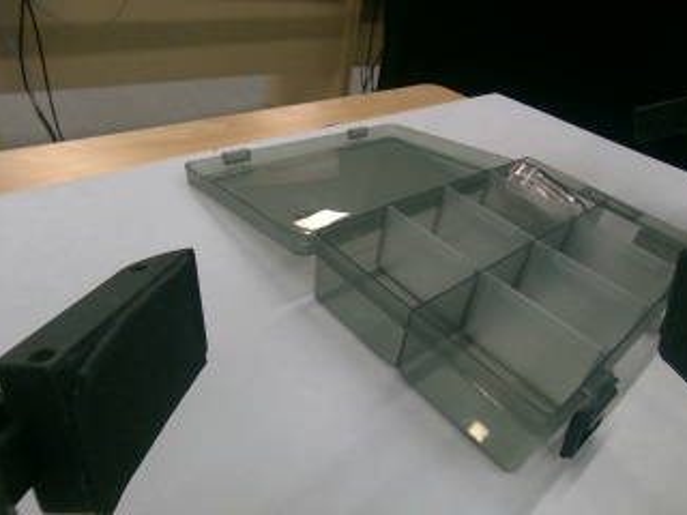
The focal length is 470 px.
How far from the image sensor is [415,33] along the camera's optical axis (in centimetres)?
136.2

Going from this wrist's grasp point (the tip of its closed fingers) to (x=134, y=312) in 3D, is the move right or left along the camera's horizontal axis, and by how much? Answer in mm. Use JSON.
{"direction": "left", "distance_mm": 50}

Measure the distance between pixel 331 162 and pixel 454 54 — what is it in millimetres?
1071

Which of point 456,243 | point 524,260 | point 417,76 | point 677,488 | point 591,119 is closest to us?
point 677,488

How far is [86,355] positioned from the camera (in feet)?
0.210

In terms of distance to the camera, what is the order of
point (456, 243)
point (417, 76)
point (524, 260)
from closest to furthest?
point (524, 260)
point (456, 243)
point (417, 76)

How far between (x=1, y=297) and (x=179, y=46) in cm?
141.9

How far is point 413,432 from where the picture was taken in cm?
18.8

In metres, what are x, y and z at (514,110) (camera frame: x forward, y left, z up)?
(0.547, -0.207, 0.178)

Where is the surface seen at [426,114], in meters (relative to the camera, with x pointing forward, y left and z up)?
(0.498, -0.090, 0.154)

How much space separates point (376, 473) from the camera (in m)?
0.174

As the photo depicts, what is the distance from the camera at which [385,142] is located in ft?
1.322

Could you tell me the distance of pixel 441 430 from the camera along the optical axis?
0.624ft

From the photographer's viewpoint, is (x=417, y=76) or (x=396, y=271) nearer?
(x=396, y=271)

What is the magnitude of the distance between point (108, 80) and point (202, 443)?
146.0cm

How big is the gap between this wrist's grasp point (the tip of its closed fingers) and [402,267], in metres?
0.143

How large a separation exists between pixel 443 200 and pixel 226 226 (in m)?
0.132

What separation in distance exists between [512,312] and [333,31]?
1.748 meters

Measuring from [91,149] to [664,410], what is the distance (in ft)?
1.411

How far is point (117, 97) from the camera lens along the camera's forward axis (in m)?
1.703

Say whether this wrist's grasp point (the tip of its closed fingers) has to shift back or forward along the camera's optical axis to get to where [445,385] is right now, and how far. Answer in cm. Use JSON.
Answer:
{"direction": "forward", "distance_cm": 7.7}

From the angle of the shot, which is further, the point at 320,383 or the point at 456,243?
the point at 456,243

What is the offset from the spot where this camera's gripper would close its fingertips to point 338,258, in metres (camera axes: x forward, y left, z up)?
(0.102, 0.021, 0.002)

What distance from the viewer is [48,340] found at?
65 millimetres

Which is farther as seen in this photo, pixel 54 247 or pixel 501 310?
pixel 54 247

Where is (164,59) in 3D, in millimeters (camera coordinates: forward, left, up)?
(1432, 530, 593)

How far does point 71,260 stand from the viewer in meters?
0.251
